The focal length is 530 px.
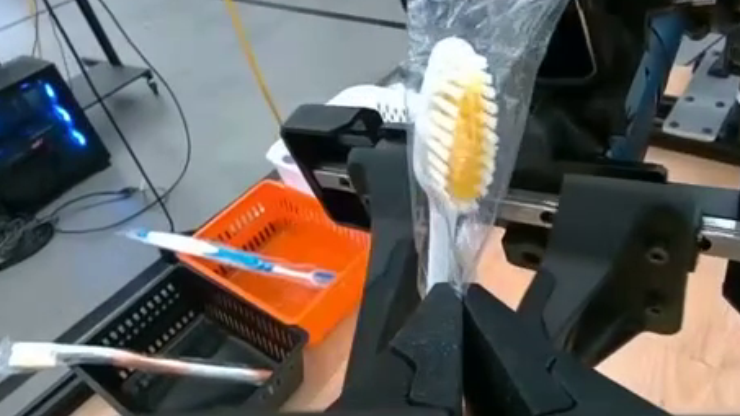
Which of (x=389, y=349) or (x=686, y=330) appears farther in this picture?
(x=686, y=330)

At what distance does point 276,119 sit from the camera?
2.438m

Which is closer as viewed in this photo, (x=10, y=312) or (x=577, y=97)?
(x=577, y=97)

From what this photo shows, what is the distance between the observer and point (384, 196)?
0.158m

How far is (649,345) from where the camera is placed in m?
0.371

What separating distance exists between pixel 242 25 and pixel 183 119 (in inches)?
44.84

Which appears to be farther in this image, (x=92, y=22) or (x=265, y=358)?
(x=92, y=22)

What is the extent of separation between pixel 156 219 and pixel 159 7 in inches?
102.71

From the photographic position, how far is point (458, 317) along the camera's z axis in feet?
0.287

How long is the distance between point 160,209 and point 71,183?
57.3cm

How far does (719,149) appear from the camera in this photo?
49.1 cm

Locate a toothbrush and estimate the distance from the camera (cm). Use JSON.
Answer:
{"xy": [454, 123], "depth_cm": 11.1}

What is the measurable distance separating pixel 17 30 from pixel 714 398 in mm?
3971

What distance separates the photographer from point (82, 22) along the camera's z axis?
11.054 feet

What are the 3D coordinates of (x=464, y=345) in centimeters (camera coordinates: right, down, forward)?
(1.6, 2.3, 8.7)

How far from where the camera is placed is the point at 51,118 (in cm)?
222.1

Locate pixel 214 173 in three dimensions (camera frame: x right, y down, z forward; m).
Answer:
(-0.628, -0.140, 2.199)

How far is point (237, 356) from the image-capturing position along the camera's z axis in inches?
17.18
